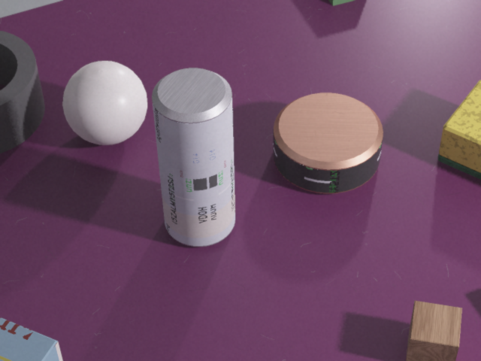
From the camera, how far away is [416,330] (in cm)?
67.0

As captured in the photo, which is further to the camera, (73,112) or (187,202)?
(73,112)

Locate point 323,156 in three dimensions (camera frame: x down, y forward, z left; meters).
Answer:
(-0.018, 0.775, -0.062)

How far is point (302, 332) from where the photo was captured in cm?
70.8

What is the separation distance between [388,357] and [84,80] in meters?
0.311

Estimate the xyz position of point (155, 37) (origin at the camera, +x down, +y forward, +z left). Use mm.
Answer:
(-128, 928, 76)

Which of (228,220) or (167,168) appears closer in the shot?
(167,168)

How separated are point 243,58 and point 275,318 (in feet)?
0.918

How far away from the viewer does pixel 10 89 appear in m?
0.811

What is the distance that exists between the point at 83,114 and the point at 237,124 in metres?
0.131

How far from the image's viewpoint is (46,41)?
3.041ft

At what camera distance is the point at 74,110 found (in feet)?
2.612

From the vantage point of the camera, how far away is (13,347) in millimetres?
545

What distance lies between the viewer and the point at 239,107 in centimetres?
86.4

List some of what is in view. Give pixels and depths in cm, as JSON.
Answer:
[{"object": "cube", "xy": [434, 332], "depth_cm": 66.9}]

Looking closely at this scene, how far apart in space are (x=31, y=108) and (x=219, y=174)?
0.204 meters

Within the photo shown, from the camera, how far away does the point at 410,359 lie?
2.241 feet
